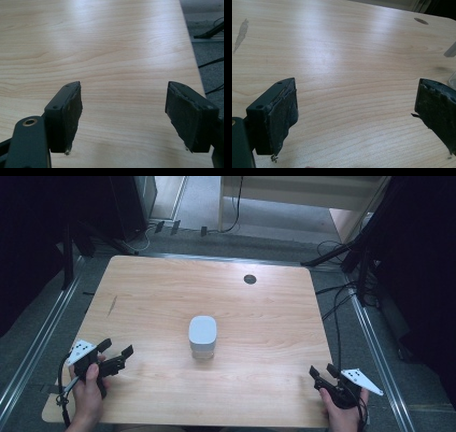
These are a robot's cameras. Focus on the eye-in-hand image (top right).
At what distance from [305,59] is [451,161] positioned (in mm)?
191

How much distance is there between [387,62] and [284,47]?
15.7cm

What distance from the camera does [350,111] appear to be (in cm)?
15.4

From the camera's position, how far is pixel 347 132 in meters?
0.136

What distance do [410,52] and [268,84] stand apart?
0.256 m

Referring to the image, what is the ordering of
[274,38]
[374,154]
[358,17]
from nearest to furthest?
1. [374,154]
2. [274,38]
3. [358,17]

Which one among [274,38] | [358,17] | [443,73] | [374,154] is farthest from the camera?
[358,17]

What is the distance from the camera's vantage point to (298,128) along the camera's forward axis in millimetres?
127

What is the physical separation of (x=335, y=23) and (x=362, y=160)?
0.258 metres

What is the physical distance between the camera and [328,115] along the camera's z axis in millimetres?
144

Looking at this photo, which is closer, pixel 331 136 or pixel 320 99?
pixel 331 136

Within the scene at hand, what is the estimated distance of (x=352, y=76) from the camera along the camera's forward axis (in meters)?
0.197

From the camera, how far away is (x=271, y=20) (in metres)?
0.247

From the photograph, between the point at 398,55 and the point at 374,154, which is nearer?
the point at 374,154

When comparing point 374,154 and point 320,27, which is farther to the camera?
point 320,27

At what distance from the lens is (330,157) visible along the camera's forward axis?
11.7 cm

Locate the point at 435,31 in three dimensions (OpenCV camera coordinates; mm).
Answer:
(268, -155, 448)

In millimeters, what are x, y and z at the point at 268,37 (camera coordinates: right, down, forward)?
(-108, -66, 212)

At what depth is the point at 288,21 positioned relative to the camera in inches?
10.20

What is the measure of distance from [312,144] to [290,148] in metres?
0.017

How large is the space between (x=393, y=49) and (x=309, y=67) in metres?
0.173

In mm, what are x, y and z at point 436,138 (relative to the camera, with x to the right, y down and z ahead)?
(95, 56, 157)

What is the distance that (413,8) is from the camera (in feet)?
6.013
